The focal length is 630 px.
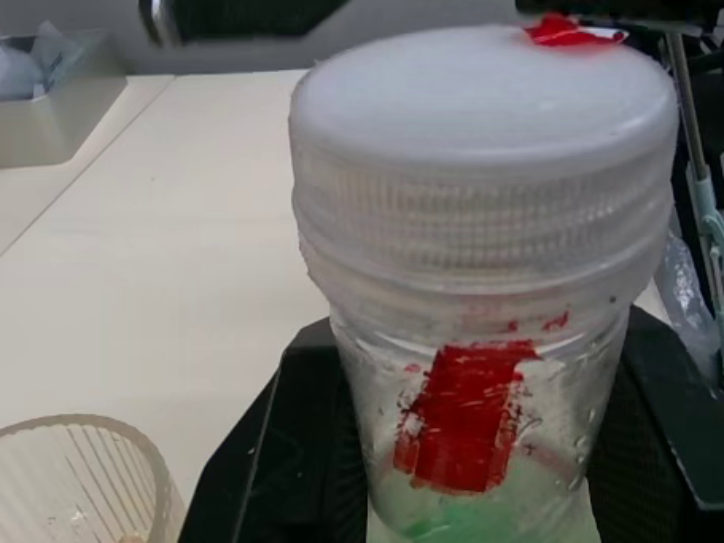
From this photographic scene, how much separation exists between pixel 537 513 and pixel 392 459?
0.020 meters

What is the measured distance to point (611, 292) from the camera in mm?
56

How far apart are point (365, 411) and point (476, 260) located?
0.083 ft

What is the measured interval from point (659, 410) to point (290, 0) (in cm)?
6.9

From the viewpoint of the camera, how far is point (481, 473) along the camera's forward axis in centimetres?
6.5

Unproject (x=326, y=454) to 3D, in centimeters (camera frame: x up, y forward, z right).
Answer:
(-1.8, 6.1, -0.3)

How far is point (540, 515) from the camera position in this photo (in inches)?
2.92

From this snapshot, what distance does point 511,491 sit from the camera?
0.069m

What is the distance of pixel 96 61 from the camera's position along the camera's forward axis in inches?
23.13

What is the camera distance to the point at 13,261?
1.342 feet

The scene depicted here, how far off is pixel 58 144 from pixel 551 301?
52.6 cm

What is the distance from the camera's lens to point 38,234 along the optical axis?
43.0 cm

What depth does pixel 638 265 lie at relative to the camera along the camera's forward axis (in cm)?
5.6

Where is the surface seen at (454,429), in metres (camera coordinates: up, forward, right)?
(-0.015, 0.061, 0.009)

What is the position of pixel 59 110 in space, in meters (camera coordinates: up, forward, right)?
(0.127, 0.504, -0.238)

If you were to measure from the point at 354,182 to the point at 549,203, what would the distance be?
1.6 cm

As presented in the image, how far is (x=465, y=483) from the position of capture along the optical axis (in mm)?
66

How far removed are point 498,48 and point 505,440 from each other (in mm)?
40
